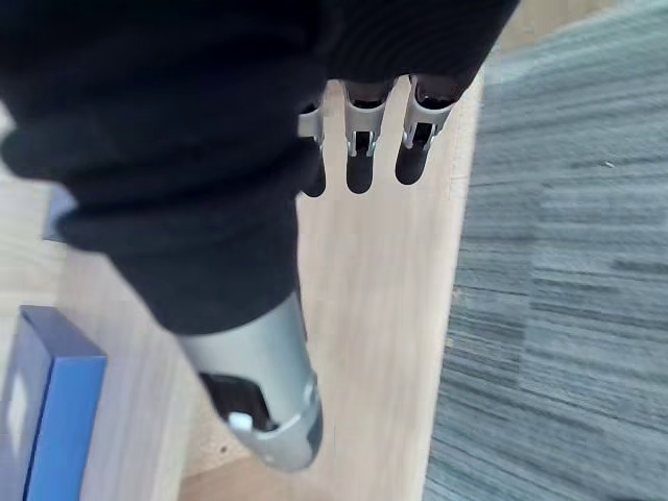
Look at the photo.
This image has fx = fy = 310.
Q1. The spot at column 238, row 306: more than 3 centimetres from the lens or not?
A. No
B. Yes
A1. B.

